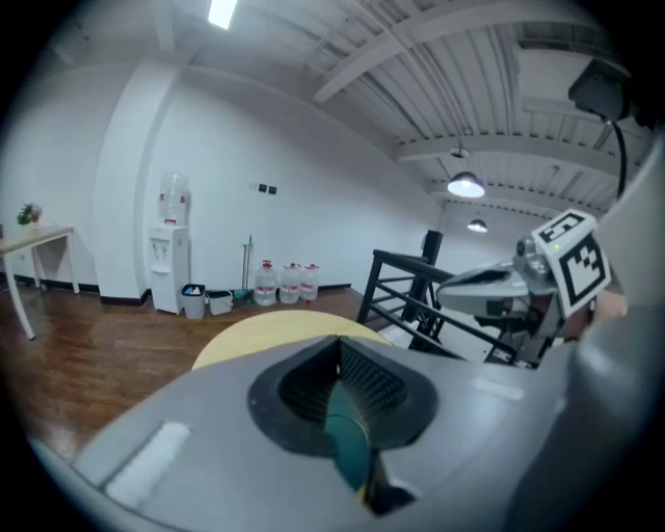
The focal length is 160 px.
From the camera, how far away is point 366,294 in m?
1.073

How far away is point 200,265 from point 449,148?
3.559 m

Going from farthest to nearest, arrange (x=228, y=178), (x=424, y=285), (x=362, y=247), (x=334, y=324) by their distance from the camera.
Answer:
(x=362, y=247) → (x=424, y=285) → (x=228, y=178) → (x=334, y=324)

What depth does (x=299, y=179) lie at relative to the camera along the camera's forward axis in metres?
1.739

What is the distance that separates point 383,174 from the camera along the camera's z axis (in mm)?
2412

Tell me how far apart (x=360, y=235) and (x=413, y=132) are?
6.212 feet

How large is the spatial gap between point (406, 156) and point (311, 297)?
9.022 ft

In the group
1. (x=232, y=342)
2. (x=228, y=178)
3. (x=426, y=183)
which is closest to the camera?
(x=232, y=342)

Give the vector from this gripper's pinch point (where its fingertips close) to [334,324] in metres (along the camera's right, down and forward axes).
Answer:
(0.010, 0.186, 0.468)

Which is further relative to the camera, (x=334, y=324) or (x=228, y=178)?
(x=228, y=178)

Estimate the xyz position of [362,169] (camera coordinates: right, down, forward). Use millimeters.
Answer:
(501, -1417, 2167)

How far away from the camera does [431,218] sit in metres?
3.855

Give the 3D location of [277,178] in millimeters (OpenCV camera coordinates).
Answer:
(-578, -953, 1600)

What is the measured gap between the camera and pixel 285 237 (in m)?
1.866

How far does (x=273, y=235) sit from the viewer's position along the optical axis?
1.776 m

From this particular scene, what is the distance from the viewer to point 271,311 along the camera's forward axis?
165.2 cm

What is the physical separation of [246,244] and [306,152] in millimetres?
1305

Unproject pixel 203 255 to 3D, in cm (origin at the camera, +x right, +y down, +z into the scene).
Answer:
(-131.9, -7.7, 138.4)

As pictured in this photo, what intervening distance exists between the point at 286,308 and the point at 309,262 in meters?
0.698

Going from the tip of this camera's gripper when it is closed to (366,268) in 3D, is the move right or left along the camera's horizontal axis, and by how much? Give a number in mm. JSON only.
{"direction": "right", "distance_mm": 668}

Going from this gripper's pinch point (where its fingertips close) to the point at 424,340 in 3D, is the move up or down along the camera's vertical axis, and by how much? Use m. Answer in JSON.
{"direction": "down", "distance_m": 0.380}

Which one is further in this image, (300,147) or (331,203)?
(331,203)

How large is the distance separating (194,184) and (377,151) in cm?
258.4

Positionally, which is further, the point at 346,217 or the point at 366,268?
the point at 366,268

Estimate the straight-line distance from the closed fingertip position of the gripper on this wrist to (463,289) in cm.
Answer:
13.9

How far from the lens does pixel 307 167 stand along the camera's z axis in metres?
1.738

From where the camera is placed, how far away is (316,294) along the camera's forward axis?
2114 millimetres
